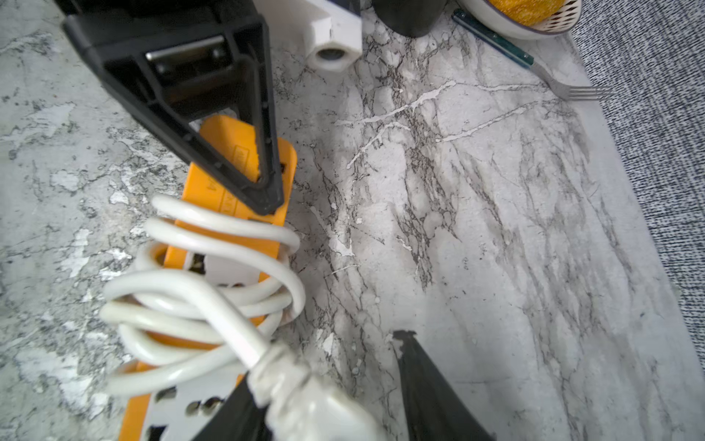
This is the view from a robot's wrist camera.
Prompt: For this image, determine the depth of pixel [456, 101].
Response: 27 cm

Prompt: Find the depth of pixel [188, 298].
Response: 9 cm

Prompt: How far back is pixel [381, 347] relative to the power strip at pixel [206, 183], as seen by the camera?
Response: 6 cm

